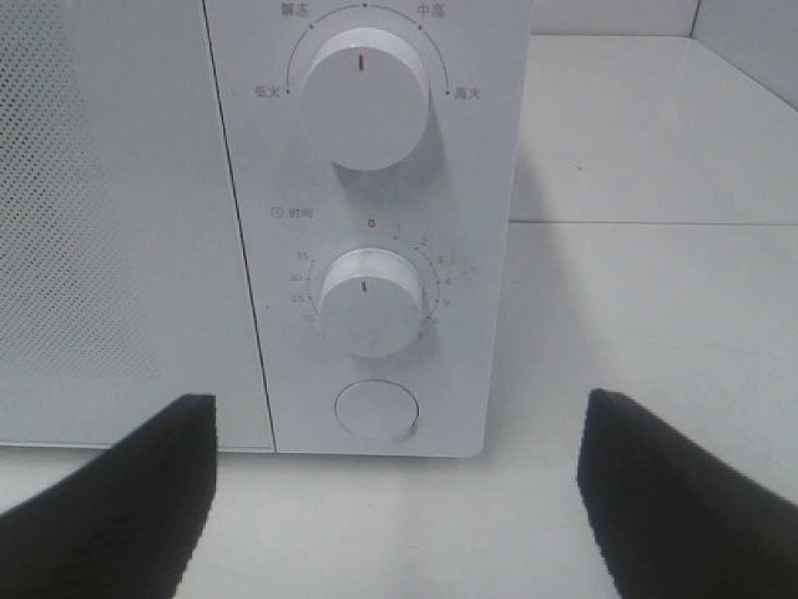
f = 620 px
**Question:** Give me the depth of the round door button. (in centimeters) Roughly is fine. Number only.
**Answer:** 26

**Question:** How far should the jaws open to grab the round door button? (in centimeters) Roughly is fine. Number only.
**Answer:** 4

**Question:** From the round door button located at (375, 407), how far is the timer knob located at (370, 301)? (in centimeters) Roughly is fine. Number only.
**Answer:** 7

